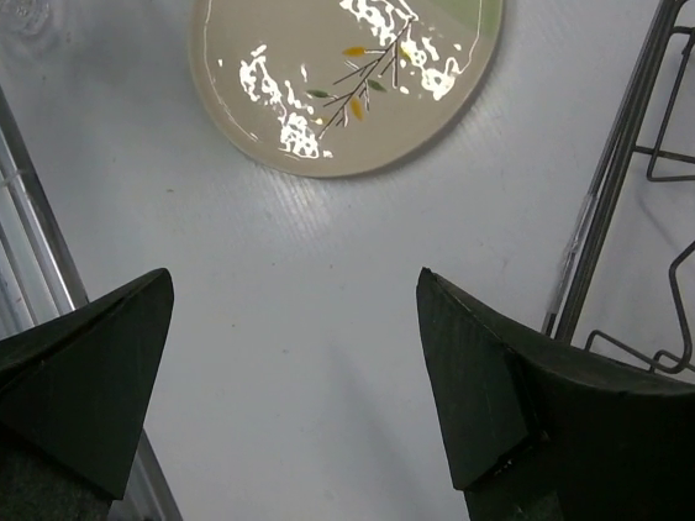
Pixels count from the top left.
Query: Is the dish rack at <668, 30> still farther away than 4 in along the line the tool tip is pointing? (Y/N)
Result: Y
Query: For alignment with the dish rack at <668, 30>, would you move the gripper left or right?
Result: right
